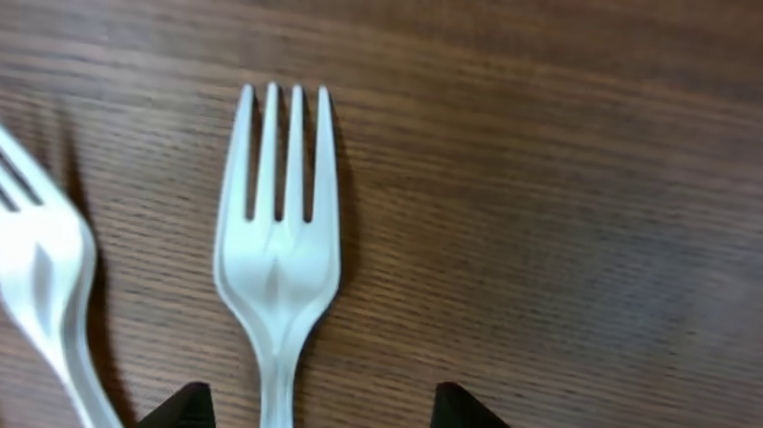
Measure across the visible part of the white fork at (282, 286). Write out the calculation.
Physical span ≈ 2.7 cm
Opposite edges: (216, 286), (337, 286)
Apparent span = 337 - 216 = 121 px
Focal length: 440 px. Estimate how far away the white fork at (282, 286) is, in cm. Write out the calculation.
Distance from the camera = focal length · physical span / apparent span = 440 · 2.7 / 121 = 9.8 cm
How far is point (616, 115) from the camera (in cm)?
10.9
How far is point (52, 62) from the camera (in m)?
0.105
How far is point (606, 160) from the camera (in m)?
0.111
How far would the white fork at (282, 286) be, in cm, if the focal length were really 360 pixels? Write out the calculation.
Distance from the camera = focal length · physical span / apparent span = 360 · 2.7 / 121 = 8.0 cm
